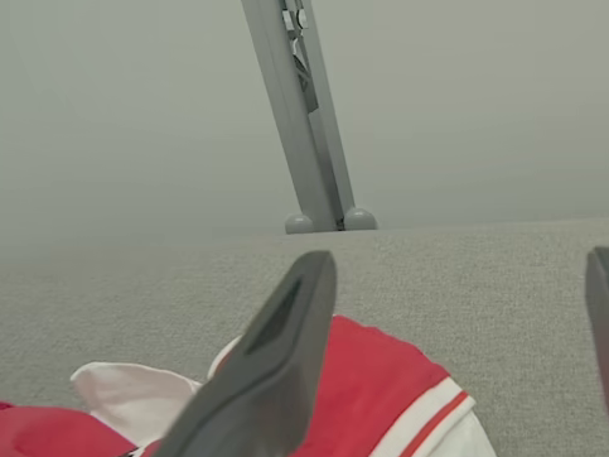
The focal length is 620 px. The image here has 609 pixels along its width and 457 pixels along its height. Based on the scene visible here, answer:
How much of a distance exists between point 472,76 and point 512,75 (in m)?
0.045

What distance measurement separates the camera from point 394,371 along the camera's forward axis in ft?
0.791

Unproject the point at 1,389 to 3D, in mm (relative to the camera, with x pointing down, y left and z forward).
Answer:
(90, 165, 392)

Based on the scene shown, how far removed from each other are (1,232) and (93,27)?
14.46 inches

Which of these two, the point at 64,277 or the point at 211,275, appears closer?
the point at 211,275

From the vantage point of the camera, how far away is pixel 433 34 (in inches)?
25.88

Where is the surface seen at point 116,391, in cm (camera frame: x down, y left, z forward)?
(6.7, 7.5, 27.9)

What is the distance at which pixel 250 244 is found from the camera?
51.6 cm

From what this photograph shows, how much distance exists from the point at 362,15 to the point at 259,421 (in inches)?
25.75

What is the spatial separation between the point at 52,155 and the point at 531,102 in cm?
61.3

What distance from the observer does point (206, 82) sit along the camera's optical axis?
0.768 m

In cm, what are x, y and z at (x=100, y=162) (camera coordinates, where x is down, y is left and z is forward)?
(-8.5, 25.5, 87.3)

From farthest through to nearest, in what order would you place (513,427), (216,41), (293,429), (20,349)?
(216,41) > (20,349) > (513,427) > (293,429)

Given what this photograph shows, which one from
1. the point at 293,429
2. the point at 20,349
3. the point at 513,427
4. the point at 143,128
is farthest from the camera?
the point at 143,128

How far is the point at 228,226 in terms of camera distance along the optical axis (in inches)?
33.88

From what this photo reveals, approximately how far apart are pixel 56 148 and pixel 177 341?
0.568 meters

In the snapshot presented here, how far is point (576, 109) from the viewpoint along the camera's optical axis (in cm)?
63.8

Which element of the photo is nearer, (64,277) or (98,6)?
(64,277)

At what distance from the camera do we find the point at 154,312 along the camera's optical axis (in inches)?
17.06

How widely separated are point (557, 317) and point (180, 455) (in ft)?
0.977

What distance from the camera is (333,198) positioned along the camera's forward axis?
82.6cm

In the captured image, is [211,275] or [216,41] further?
[216,41]

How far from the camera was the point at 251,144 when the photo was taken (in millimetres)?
792
